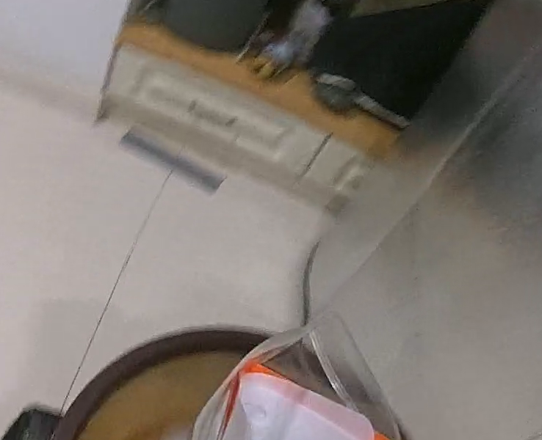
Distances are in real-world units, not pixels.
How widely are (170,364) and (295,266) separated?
2.843 feet

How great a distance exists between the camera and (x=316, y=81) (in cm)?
121.4

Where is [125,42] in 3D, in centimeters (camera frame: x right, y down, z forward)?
(-30.0, -39.8, 112.9)

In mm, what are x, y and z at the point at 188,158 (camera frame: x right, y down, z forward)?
(-190, -149, 1279)

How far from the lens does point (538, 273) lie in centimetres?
46.0

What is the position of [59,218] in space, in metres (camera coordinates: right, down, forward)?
(-0.400, -0.013, 0.998)

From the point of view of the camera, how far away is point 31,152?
1.091 m

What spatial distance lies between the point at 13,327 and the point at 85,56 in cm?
64.9

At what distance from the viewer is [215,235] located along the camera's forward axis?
113.9 cm

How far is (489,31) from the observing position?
83.0 cm

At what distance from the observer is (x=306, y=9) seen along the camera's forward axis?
3.974ft

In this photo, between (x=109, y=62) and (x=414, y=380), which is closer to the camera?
(x=414, y=380)

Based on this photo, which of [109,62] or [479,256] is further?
[109,62]

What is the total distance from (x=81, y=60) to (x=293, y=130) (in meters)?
0.500

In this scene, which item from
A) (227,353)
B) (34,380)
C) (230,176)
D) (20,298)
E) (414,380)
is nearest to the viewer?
(227,353)

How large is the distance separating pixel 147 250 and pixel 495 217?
2.193ft

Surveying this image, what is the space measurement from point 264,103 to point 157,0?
1.131 ft

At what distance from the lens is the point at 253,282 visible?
3.576 feet

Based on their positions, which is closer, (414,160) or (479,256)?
(479,256)

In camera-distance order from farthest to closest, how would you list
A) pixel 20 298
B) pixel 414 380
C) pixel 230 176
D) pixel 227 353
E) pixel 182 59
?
pixel 230 176
pixel 182 59
pixel 20 298
pixel 414 380
pixel 227 353

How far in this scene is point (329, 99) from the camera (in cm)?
119.9

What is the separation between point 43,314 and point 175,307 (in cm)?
24.0

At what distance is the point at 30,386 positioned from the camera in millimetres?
744
